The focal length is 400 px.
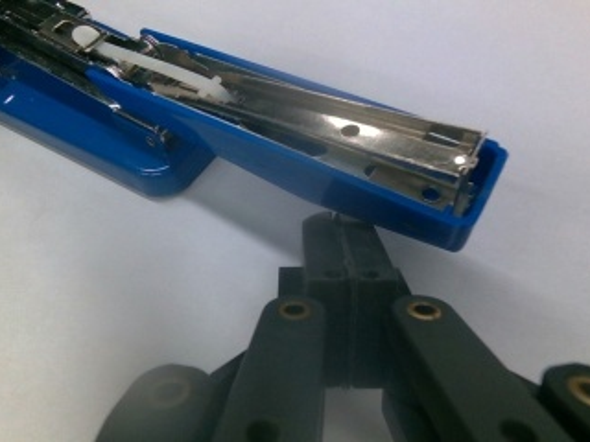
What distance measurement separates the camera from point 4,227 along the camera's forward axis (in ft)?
0.42

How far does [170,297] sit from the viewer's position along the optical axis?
112 millimetres

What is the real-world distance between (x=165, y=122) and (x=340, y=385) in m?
0.09

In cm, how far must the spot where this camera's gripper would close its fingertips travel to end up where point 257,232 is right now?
2.3

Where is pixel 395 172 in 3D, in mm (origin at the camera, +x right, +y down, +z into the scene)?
(22, -11, 88)

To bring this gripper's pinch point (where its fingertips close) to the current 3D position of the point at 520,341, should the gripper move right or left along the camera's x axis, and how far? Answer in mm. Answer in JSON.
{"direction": "right", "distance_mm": 47}

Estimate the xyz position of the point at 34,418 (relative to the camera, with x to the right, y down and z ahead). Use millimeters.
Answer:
(-64, 49, 98)

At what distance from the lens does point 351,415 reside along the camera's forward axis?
0.301 feet

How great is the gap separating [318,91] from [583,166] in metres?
0.09

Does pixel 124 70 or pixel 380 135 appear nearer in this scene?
pixel 380 135

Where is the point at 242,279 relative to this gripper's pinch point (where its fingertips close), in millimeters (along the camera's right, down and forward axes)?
(-25, 10, 2)

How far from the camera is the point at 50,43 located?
0.13 m

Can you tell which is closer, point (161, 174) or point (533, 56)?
point (161, 174)

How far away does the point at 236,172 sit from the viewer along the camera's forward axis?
0.13 metres

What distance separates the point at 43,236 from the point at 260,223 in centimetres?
6.8

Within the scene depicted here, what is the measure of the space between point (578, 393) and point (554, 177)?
0.312 ft

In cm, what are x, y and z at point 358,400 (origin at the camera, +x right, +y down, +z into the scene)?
(1.5, 4.1, 9.2)

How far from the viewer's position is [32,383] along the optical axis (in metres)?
0.10

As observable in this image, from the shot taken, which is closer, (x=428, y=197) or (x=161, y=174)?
(x=428, y=197)

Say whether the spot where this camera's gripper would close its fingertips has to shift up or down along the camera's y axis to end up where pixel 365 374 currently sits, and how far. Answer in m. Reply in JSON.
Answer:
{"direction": "down", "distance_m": 0.022}

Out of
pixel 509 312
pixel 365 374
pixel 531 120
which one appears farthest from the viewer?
pixel 531 120

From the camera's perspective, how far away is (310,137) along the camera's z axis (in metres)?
0.09

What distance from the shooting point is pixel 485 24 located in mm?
169

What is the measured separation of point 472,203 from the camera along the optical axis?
0.08m

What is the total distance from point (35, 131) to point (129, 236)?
57 millimetres

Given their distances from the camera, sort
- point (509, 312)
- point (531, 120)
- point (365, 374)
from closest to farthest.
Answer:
1. point (365, 374)
2. point (509, 312)
3. point (531, 120)

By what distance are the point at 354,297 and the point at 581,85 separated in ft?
0.45
